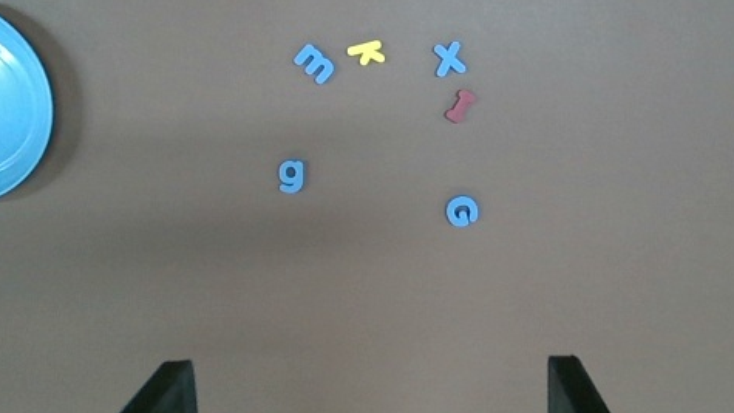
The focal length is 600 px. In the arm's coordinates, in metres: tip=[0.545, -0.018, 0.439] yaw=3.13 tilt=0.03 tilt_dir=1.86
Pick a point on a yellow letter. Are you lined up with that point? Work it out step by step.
Yellow letter: pixel (367, 51)
Spot straight below the gripper: (393, 142)
Gap right in the image ≈ -0.024 m
Gap up in the image ≈ 0.091 m
Image right, in the arm's axes = (cos(yaw), sin(yaw)) = (cos(3.13), sin(3.13)) = (-1.000, 0.012)
Image up, in the arm's axes = (-sin(yaw), cos(yaw)) = (-0.012, -1.000)
Move = gap right × image right + gap up × image up = -0.024 × (-1.000, 0.012) + 0.091 × (-0.012, -1.000) = (0.023, -0.091) m
New position = tip + move = (0.545, -0.018) + (0.023, -0.091) = (0.568, -0.109) m
Length of the move = √(0.023² + (-0.091)²) = 0.094 m
Lined up (within 0.02 m)? 0.094 ≥ 0.02, so no
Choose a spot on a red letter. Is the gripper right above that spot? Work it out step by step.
Red letter: pixel (459, 105)
Spot straight below the gripper: (393, 142)
Gap right in the image ≈ 0.067 m
Gap up in the image ≈ 0.037 m
Image right, in the arm's axes = (cos(yaw), sin(yaw)) = (cos(3.13), sin(3.13)) = (-1.000, 0.012)
Image up, in the arm's axes = (-sin(yaw), cos(yaw)) = (-0.012, -1.000)
Move = gap right × image right + gap up × image up = 0.067 × (-1.000, 0.012) + 0.037 × (-0.012, -1.000) = (-0.067, -0.036) m
New position = tip + move = (0.545, -0.018) + (-0.067, -0.036) = (0.478, -0.054) m
Length of the move = √((-0.067)² + (-0.036)²) = 0.076 m
Lined up (within 0.02 m)? 0.076 ≥ 0.02, so no
